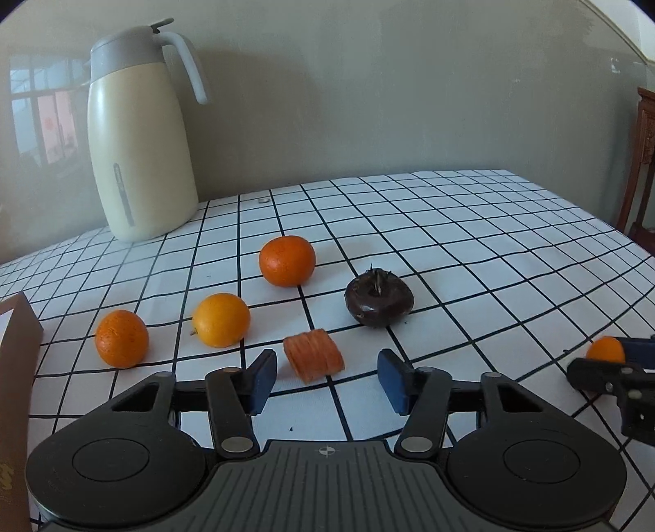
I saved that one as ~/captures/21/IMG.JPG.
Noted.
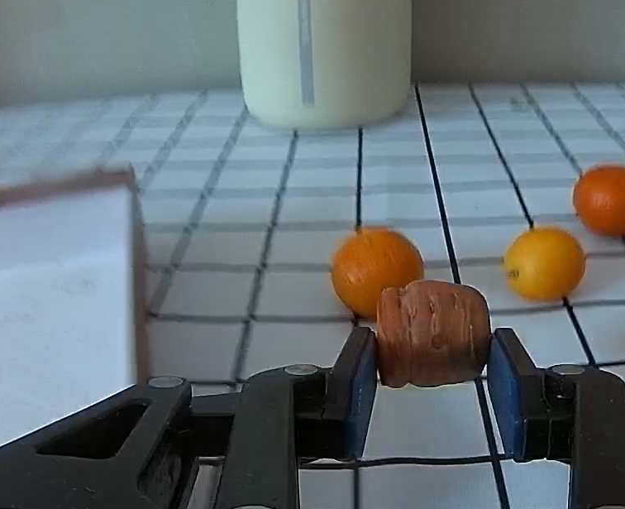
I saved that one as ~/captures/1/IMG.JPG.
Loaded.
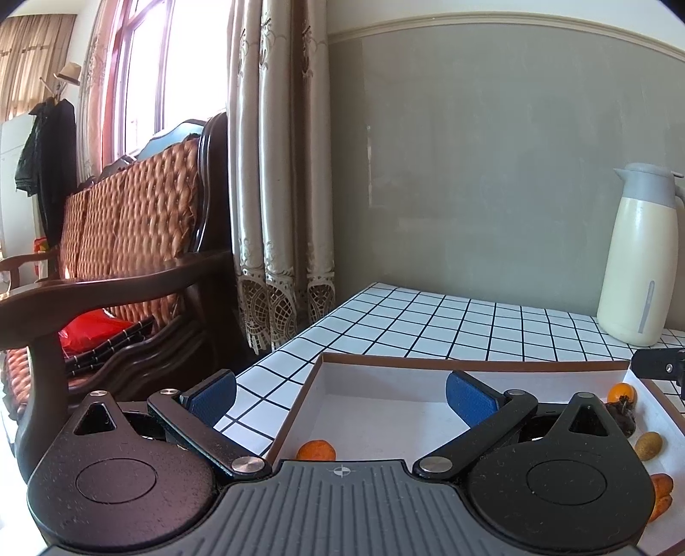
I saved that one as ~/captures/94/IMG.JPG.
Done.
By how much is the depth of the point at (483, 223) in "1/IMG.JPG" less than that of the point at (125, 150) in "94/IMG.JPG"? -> 1021 millimeters
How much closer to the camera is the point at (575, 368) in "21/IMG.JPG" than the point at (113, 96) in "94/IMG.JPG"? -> 1062 millimeters
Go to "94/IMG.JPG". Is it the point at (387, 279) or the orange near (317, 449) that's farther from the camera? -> the point at (387, 279)
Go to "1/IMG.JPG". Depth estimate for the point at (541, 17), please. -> 510 millimeters
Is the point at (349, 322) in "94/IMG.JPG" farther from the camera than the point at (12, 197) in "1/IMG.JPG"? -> yes
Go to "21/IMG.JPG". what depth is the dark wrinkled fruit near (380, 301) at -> 189 millimeters
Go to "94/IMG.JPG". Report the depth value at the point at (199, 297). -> 646 millimeters
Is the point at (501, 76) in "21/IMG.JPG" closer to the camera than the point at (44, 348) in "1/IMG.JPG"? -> no
